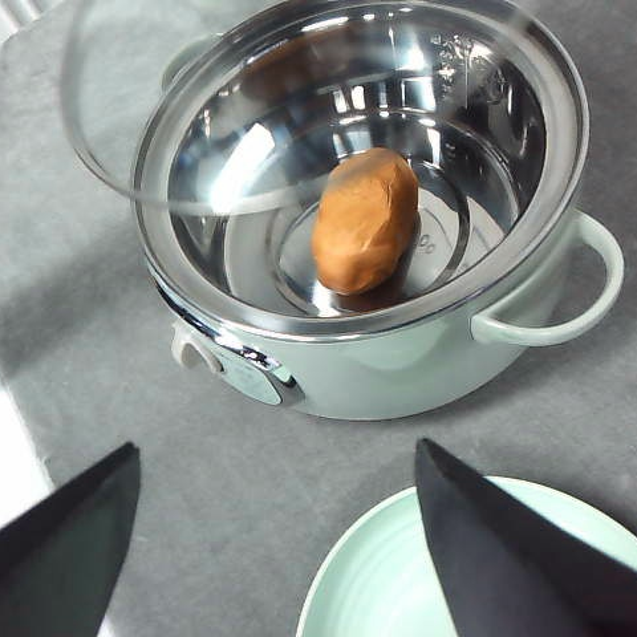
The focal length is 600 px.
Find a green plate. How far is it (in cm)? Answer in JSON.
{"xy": [374, 587], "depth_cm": 33.6}
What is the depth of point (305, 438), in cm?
39.3
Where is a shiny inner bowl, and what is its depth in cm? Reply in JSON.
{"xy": [463, 86], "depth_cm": 35.6}
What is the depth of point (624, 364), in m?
0.359
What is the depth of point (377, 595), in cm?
33.5
